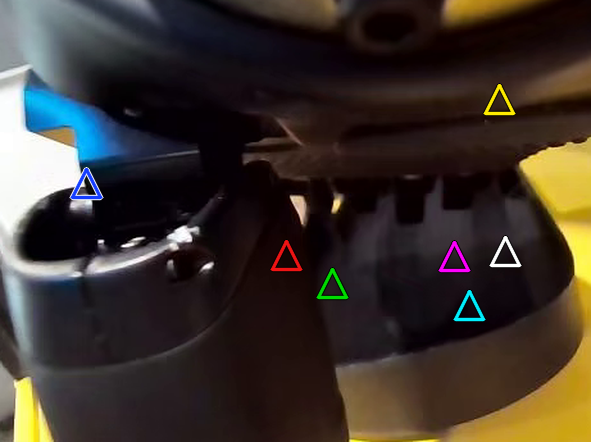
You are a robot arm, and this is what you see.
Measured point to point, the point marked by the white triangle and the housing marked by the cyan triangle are 0.021 m apart.
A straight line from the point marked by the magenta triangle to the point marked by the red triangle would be 0.071 m long.
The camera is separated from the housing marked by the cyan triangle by 0.118 m.
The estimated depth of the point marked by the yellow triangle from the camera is 0.057 m.
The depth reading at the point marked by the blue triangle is 0.065 m.
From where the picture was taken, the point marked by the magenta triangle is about 0.118 m away.
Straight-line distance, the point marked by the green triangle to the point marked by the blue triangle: 0.083 m.
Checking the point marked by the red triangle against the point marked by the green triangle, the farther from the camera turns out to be the point marked by the green triangle.
